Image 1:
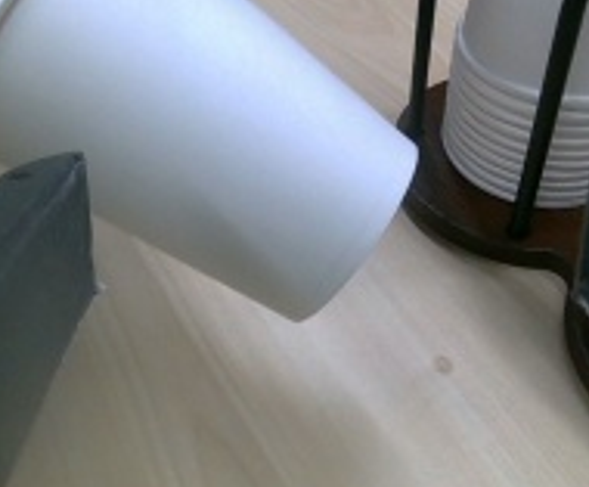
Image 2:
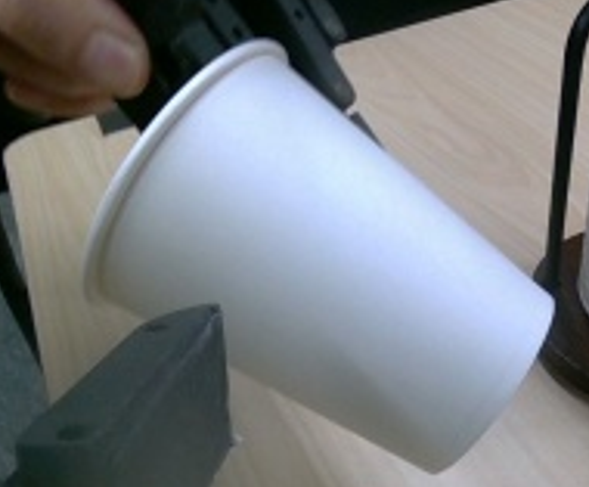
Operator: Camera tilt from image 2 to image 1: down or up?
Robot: down
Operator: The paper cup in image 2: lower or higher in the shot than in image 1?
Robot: lower
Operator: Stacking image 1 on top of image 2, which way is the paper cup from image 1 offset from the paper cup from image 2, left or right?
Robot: left
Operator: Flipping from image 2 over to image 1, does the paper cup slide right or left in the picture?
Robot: left
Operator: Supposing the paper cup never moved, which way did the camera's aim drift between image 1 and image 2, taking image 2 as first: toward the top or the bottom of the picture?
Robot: the bottom
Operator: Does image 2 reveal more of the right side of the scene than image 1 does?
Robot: no
